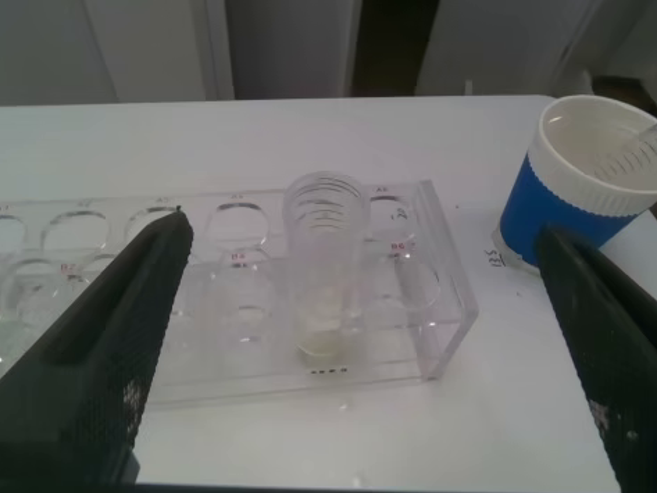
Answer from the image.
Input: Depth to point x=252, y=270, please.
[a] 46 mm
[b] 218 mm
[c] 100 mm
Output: [b]
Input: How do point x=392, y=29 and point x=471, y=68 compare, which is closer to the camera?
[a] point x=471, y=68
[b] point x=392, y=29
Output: [a]
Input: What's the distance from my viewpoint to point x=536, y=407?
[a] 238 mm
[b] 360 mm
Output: [a]
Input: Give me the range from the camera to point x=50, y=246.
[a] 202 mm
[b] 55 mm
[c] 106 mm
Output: [a]
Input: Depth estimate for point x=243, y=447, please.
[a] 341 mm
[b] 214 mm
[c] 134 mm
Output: [b]
